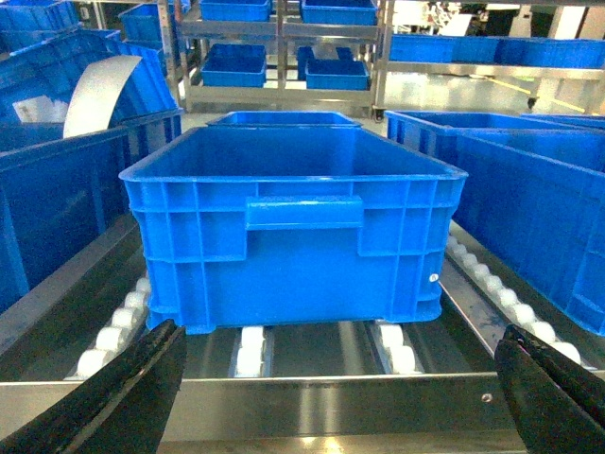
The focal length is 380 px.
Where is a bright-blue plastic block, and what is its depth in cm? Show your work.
Location: (271, 226)
Endpoints: (142, 233), (450, 216)
Apparent span = √((450 − 142)² + (233 − 216)²) = 308 px
Physical span ≈ 28.9 cm
Distance from the camera = focal length × physical span ÷ apparent span = 380 × 28.9 ÷ 308 = 35.7 cm
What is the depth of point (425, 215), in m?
0.36
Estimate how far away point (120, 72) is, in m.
0.65
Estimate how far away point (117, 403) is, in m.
0.07
